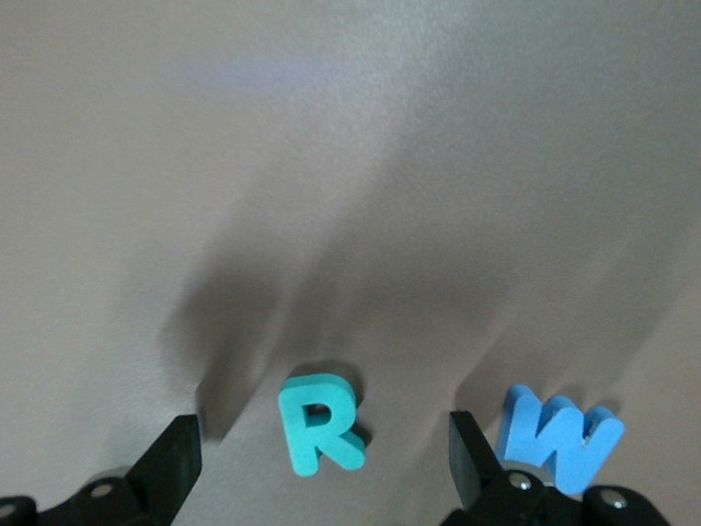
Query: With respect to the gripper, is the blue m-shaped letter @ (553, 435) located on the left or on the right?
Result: Right
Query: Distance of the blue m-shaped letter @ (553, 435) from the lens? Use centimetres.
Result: 14.7 cm
